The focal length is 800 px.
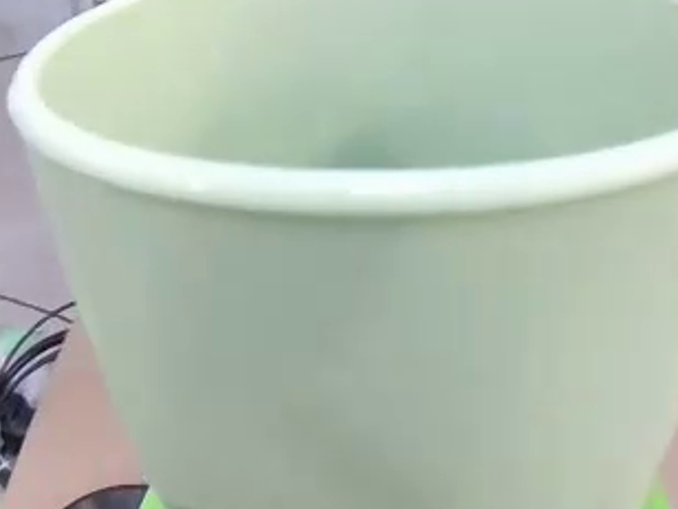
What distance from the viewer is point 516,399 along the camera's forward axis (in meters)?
0.064

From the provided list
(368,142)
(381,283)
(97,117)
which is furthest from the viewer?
(368,142)

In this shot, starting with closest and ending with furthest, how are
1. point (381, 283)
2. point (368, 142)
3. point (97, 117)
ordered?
point (381, 283), point (97, 117), point (368, 142)

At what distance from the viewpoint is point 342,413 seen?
2.57 inches

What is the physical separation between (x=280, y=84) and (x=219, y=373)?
6.1 centimetres

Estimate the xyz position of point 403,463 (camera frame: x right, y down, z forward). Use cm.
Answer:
(0.6, 1.8, 6.9)

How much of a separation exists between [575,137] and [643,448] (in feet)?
0.157

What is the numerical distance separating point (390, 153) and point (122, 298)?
68 mm

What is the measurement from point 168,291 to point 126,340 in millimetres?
12

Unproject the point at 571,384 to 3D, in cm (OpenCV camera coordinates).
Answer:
(2.0, 1.1, 6.5)

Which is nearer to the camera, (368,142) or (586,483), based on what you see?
(586,483)

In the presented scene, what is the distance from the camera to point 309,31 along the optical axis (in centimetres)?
11.5

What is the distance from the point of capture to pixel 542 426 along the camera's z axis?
0.067m

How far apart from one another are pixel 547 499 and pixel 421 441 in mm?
17

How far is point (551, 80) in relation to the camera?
110 mm

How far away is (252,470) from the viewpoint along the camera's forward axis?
74mm

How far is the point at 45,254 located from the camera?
240.6 cm

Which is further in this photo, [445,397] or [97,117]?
[97,117]

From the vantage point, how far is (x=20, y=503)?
0.504 meters

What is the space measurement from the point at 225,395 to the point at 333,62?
0.066 metres

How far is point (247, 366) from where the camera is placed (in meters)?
0.065

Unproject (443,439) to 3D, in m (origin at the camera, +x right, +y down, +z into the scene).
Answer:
(0.009, 0.016, 0.066)
